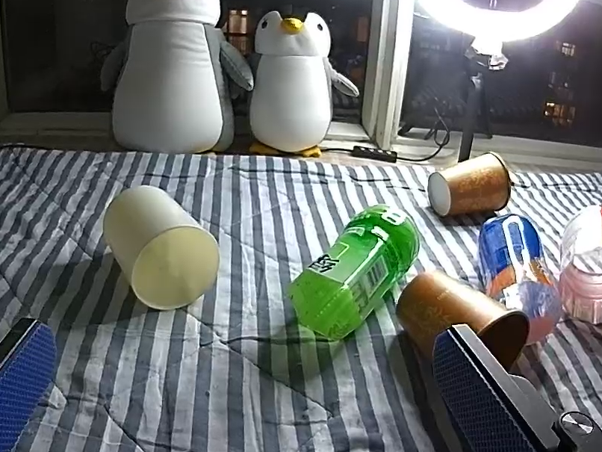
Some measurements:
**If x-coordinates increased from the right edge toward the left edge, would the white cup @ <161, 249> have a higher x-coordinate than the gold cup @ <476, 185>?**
yes

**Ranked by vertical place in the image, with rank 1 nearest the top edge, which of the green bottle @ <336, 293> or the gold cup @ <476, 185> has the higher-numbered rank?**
the green bottle

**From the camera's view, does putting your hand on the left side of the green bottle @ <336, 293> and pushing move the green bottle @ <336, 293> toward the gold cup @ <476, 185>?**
yes

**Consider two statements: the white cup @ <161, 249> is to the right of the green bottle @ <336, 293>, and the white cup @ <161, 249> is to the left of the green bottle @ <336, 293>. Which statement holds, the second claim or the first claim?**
the second claim

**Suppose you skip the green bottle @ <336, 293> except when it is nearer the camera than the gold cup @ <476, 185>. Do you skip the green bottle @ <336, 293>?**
no

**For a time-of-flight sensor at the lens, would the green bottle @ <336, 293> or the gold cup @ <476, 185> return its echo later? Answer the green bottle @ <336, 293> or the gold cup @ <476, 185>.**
the gold cup

